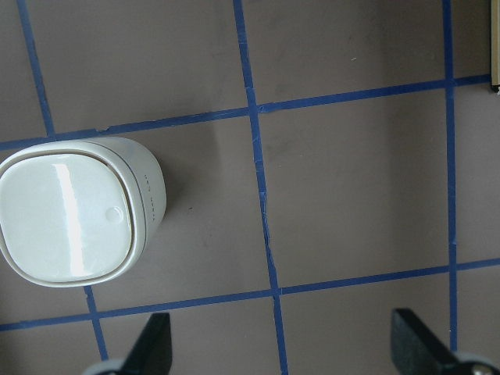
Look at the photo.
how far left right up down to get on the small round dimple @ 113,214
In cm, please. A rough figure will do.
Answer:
13 to the left / 2 up
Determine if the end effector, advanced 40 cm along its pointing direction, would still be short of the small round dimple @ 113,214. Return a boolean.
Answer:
false
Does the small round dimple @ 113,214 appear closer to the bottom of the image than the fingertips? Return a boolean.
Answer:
false
